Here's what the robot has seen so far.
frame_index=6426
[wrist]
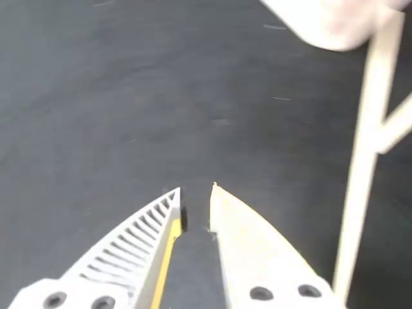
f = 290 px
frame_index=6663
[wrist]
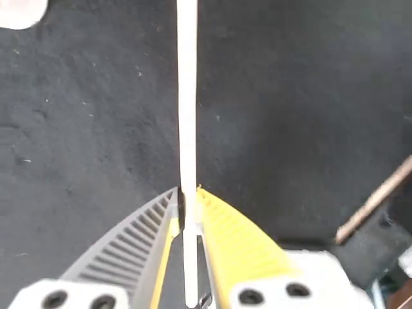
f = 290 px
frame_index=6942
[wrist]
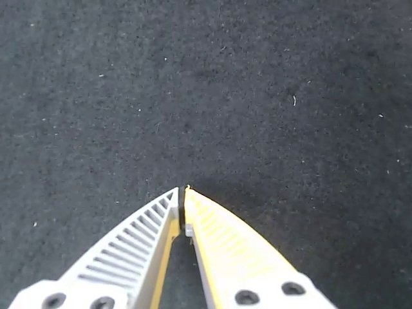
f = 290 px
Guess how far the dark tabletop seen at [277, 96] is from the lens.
about 14.0 centimetres
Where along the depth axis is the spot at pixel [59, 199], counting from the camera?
about 13.4 centimetres
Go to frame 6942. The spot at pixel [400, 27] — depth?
about 14.4 centimetres
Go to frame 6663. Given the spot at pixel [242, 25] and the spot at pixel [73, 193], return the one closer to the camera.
the spot at pixel [242, 25]
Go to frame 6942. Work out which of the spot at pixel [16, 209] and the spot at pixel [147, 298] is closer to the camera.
the spot at pixel [147, 298]
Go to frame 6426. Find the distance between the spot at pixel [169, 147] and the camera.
about 20.1 centimetres
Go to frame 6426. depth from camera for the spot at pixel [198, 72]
about 19.9 centimetres
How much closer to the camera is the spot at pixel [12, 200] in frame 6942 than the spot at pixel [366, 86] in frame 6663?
2.9 centimetres
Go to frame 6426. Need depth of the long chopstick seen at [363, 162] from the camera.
about 18.0 centimetres
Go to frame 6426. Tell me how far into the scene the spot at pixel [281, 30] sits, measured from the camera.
about 19.1 centimetres
